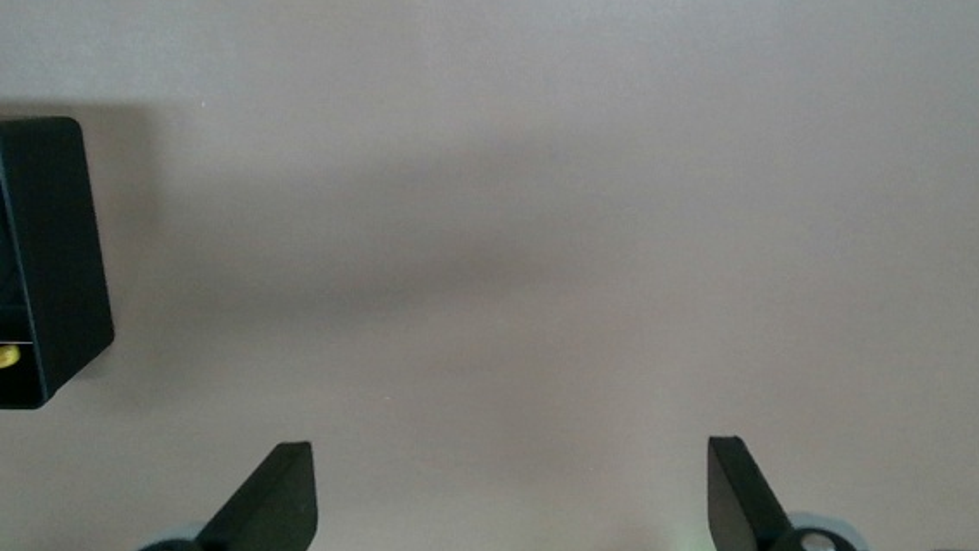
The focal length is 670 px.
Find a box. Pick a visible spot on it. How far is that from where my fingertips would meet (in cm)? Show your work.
Where the fingertips would meet: at (512, 451), depth ~ 16.4 cm
Box: at (52, 259), depth ~ 54.9 cm
Forward = object depth - fingertip depth = 54.9 - 16.4 = 38.5 cm
Right of the fingertips ~ -40.8 cm
Down from the fingertips ~ -1.7 cm
Straight-line distance = sqrt(forward**2 + right**2 + down**2) = sqrt(38.5**2 + (-40.8)**2 + (-1.7)**2) = 56.1 cm
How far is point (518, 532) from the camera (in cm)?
69.7
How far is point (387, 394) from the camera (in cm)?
66.2
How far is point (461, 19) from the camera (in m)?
0.569
